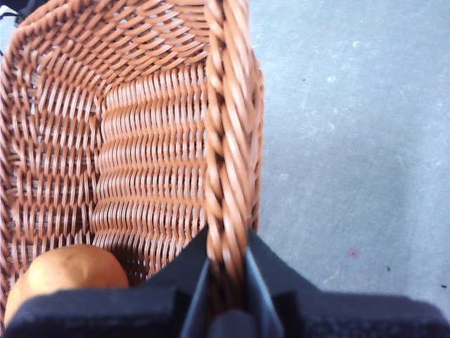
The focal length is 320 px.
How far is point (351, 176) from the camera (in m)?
0.401
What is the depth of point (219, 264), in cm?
9.5
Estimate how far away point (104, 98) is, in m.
0.235
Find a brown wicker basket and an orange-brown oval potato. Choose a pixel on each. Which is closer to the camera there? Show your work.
Brown wicker basket: pixel (131, 124), depth ≈ 21.6 cm
Orange-brown oval potato: pixel (83, 265), depth ≈ 16.7 cm
Comparison: 16.7 < 21.6
Closer: orange-brown oval potato
